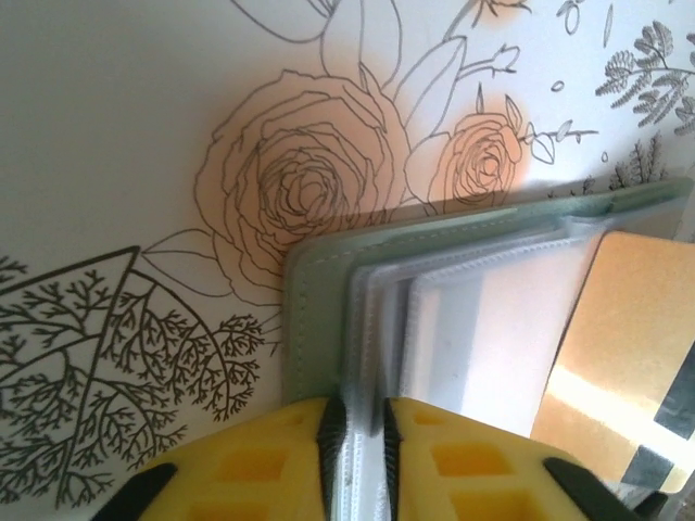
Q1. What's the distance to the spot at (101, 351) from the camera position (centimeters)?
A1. The spot at (101, 351) sits about 6.4 centimeters away.

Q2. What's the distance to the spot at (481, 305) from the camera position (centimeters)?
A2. The spot at (481, 305) sits about 9.7 centimeters away.

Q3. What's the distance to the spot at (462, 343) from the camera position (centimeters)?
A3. The spot at (462, 343) sits about 9.8 centimeters away.

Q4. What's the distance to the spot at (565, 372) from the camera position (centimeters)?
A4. The spot at (565, 372) sits about 13.2 centimeters away.

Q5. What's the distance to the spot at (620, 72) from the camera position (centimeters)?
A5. The spot at (620, 72) sits about 10.8 centimeters away.

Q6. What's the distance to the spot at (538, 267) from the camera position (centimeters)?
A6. The spot at (538, 267) sits about 10.3 centimeters away.

